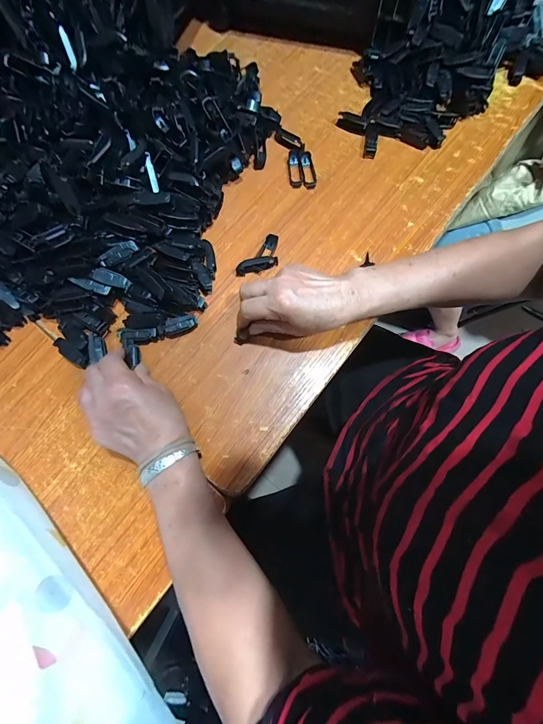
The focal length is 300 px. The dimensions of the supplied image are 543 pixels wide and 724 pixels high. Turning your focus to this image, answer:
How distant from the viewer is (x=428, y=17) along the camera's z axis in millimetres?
420

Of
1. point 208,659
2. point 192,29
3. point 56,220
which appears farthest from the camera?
point 192,29

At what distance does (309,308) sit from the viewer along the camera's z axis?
0.305m

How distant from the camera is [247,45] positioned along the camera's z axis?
1.679 feet

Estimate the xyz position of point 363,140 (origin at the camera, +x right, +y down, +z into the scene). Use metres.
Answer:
(0.137, -0.331, 0.447)

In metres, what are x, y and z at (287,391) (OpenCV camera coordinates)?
(0.019, 0.036, 0.361)

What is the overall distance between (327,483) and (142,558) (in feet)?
0.792

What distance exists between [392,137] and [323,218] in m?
0.173

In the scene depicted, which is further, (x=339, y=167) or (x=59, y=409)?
(x=339, y=167)

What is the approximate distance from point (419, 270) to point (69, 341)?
41.2 cm

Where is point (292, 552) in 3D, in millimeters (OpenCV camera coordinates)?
(28, 247, 389)

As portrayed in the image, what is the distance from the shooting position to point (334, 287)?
316mm

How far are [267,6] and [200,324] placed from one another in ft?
1.760

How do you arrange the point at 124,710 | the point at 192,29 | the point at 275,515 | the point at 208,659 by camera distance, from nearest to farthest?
1. the point at 208,659
2. the point at 124,710
3. the point at 275,515
4. the point at 192,29

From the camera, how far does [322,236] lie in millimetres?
410

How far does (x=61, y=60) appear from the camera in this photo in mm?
394

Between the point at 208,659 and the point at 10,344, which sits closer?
the point at 208,659

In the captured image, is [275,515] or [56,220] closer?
[56,220]

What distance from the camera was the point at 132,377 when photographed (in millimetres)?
298

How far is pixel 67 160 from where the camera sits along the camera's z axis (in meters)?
0.389

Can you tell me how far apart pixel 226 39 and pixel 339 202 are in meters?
0.380

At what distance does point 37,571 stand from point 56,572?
0.70 inches

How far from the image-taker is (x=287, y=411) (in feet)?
1.164
